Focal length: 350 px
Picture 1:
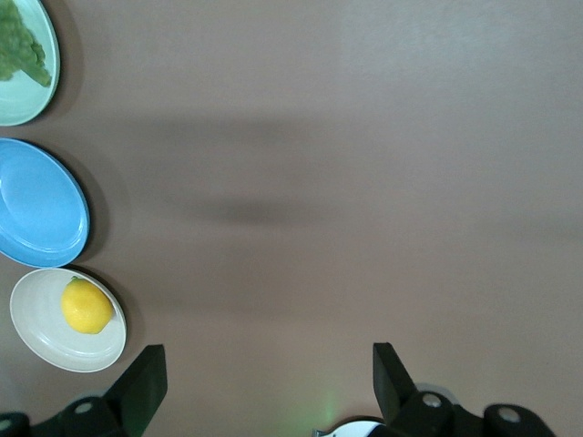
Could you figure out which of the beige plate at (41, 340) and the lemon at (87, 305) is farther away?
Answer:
The beige plate.
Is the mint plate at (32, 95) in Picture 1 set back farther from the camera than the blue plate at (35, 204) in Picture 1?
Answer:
no
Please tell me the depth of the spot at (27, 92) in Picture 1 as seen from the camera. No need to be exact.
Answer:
Around 45 centimetres.
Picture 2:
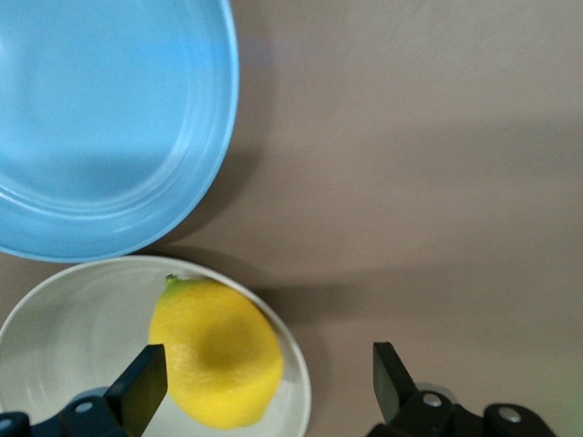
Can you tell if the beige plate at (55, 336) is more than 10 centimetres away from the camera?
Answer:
yes
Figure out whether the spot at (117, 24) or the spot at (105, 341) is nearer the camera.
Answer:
The spot at (117, 24) is in front.
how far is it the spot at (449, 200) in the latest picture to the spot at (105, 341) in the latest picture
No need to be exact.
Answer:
Best guess: 24 centimetres.
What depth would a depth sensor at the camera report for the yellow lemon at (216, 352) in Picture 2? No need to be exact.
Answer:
Approximately 18 centimetres.
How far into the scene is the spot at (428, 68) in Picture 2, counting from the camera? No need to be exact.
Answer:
I'd estimate 18 centimetres.
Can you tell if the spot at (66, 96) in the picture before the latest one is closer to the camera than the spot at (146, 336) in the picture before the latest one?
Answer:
yes
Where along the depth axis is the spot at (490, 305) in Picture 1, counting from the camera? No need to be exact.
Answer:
47 centimetres.
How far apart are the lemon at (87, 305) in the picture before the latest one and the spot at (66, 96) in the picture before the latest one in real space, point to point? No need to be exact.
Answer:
Somewhere around 29 centimetres.
